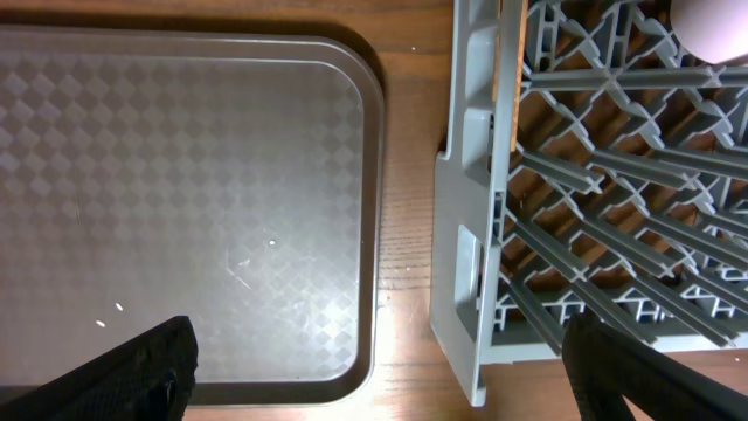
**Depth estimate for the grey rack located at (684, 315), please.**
10.7 inches

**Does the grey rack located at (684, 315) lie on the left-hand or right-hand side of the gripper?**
right

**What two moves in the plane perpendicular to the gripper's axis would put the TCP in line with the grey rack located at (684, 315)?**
right by 8.9 inches, down by 4.4 inches

